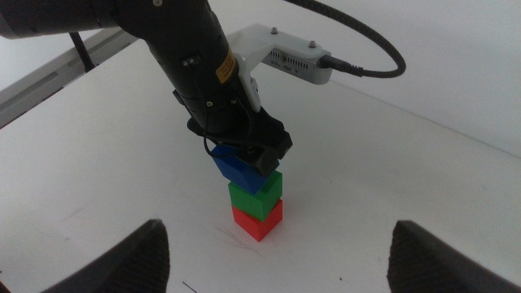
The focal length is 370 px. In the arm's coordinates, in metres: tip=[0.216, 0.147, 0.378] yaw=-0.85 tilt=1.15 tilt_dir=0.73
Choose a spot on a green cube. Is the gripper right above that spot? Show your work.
Green cube: at (256, 203)
Going straight down, the gripper lands: below the picture
Error right in the picture ≈ -0.020 m
Error up in the picture ≈ 0.215 m
Picture right, in the arm's axes = (cos(yaw), sin(yaw)) = (cos(-0.85), sin(-0.85)) = (0.660, -0.751)
Picture up, in the arm's axes = (-sin(yaw), cos(yaw)) = (0.751, 0.660)
Move = error right × picture right + error up × picture up = -0.020 × (0.660, -0.751) + 0.215 × (0.751, 0.660) = (0.148, 0.157) m
Target = tip + move = (0.216, 0.147) + (0.148, 0.157) = (0.364, 0.304) m
Distance to move = √(0.148² + 0.157²) = 0.216 m
Lined up (within 0.02 m)? 0.216 ≥ 0.02, so no
